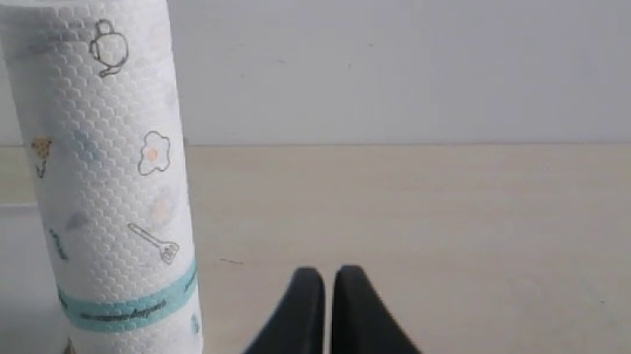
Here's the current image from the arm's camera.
Question: If the gripper moves right in the camera's view, relative to the paper towel roll is it heading away from it or toward it?
Answer: Away from it.

Question: Which image half, right or left, should the arm drop a lid in so it shares a side with the part of the tray at 13,333?
Answer: Left.

Question: Seen from the wrist camera, should the robot steer its gripper left or right to retreat from the paper towel roll?
Answer: Right.

